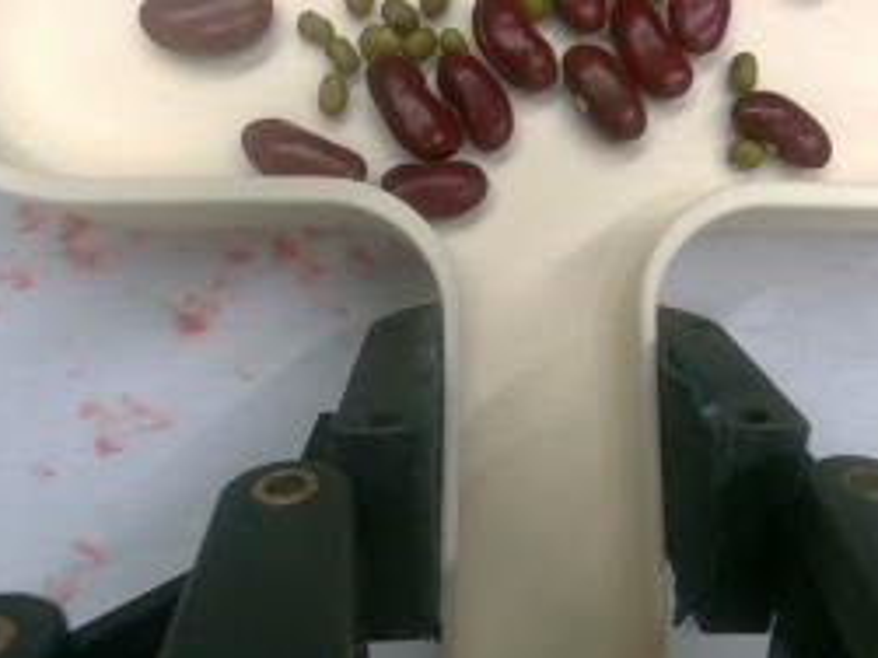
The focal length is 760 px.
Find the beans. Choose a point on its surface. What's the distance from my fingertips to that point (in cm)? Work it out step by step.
Where the fingertips would meet: pixel (534, 387), depth ≈ 10.8 cm
Beans: pixel (494, 82), depth ≈ 9.8 cm
Ahead = object depth − fingertip depth = 9.8 − 10.8 = -1.0 cm
Right of the fingertips ≈ -0.5 cm
Down from the fingertips ≈ -3.9 cm
Straight-line distance = √(ahead² + right² + down²) = √((-1.0)² + (-0.5)² + (-3.9)²) = 4.1 cm
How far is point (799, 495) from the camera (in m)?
0.065
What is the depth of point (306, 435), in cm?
10.9
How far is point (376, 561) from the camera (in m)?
0.066
